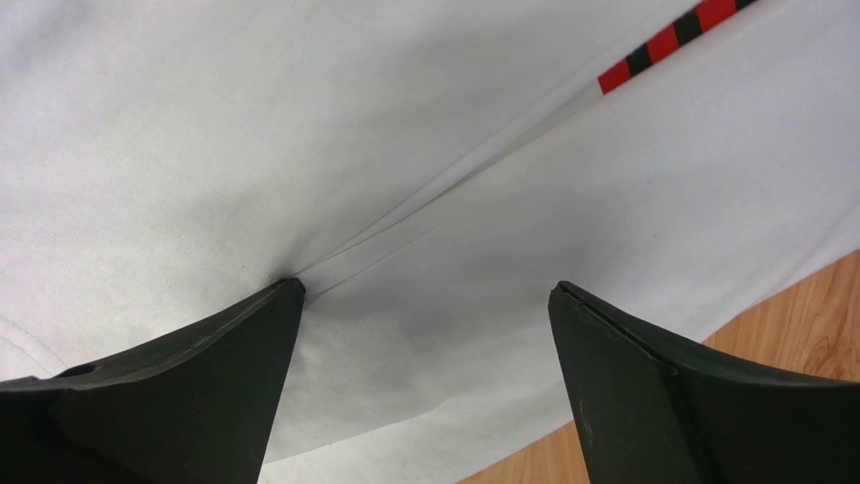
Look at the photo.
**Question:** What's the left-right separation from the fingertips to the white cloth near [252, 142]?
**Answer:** I'd say 5.1cm left.

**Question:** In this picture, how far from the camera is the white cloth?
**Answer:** Close to 12.9cm.

